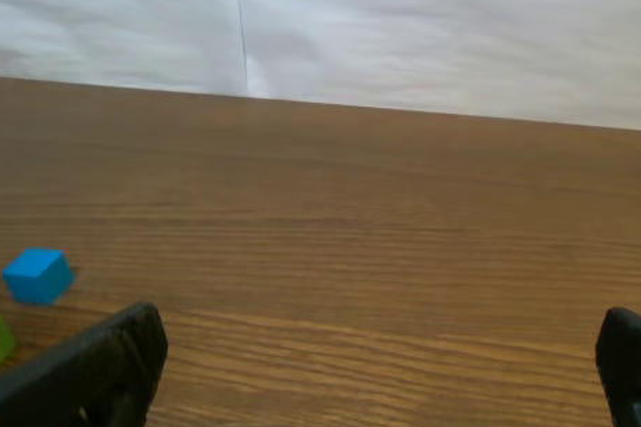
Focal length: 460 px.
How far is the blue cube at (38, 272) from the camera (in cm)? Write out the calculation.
Actual span ~ 3.9 cm
Endpoints: (38, 248), (38, 304)
Span in pixels = 304 - 248 = 56 px
Depth = focal length * actual span / span in pixels = 460 * 3.9 / 56 = 32.0 cm
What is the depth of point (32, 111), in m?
0.570
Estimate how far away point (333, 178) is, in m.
0.474
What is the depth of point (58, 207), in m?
0.410
